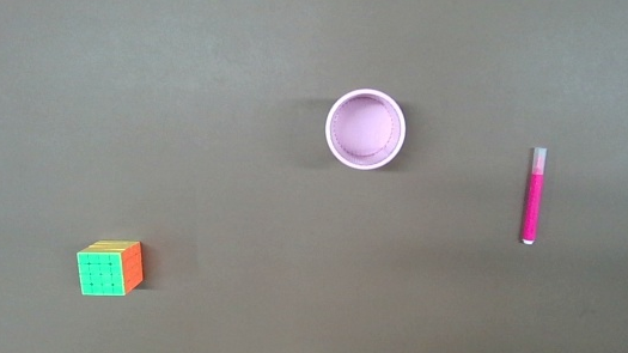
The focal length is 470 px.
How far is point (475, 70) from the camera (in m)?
0.599
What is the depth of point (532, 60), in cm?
59.4
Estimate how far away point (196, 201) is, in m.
0.646
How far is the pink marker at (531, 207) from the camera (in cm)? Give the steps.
Physical size ≈ 13.1 cm
Opposite edges: (527, 243), (540, 147)
Size in pixels = √((540 - 527)² + (243 - 147)²) = 97 px
Distance from the camera = focal length · physical size / size in pixels = 470 · 13.1 / 97 = 63.5 cm
